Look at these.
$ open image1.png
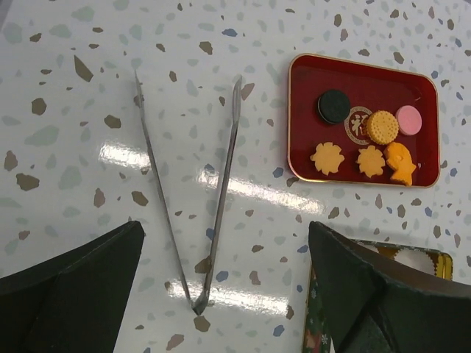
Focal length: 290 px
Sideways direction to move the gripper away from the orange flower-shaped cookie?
left
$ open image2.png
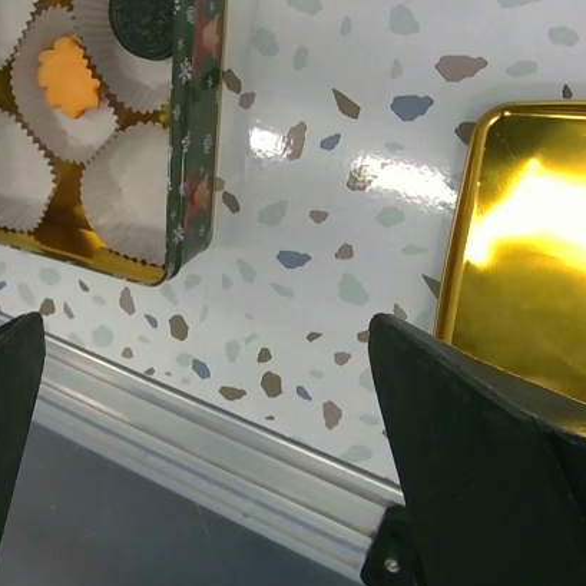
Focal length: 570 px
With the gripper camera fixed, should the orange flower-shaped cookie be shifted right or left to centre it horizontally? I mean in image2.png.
right
